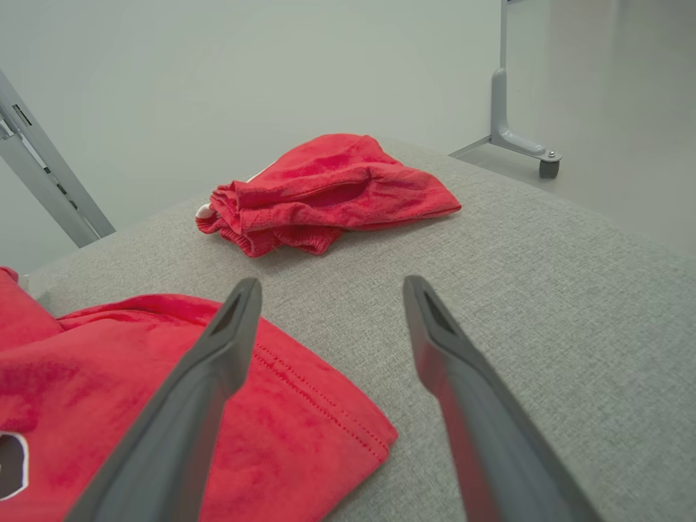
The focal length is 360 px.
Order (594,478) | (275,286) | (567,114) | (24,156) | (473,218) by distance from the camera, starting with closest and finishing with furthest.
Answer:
1. (594,478)
2. (275,286)
3. (473,218)
4. (24,156)
5. (567,114)

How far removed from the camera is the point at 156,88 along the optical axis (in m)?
0.58

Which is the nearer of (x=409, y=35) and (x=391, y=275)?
(x=391, y=275)

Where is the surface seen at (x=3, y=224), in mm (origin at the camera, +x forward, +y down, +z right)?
(552, -63, -594)

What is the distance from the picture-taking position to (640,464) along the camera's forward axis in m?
0.14

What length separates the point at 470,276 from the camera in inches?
8.60

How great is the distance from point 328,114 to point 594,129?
846mm

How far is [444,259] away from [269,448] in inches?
5.96

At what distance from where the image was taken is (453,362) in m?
0.08

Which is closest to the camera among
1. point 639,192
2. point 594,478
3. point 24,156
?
point 594,478

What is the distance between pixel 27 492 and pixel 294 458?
0.404 feet

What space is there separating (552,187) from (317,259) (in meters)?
0.89

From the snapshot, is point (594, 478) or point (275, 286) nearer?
point (594, 478)

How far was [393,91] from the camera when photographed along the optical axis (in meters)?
0.81

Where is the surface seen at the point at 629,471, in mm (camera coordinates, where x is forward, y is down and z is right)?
(136, 78, 104)

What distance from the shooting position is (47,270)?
0.34 metres

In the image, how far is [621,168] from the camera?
0.96 meters

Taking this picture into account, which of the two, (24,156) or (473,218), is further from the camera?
(24,156)

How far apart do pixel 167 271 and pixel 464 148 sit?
35.44 inches

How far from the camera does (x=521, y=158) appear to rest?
1032 millimetres

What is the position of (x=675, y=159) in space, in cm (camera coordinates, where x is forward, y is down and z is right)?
(92.4, -25.2, 81.5)

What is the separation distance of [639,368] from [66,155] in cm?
76.6

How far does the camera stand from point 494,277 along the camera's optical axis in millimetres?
216
